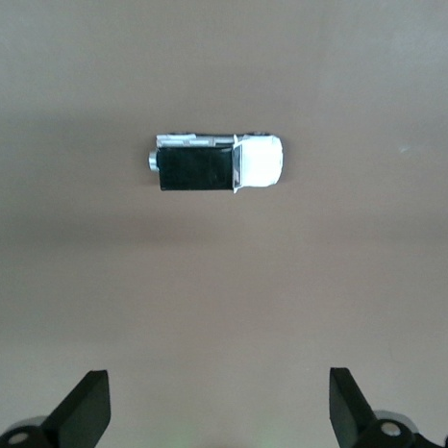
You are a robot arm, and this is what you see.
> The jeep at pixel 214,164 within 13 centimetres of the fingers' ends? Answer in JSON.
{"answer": false}
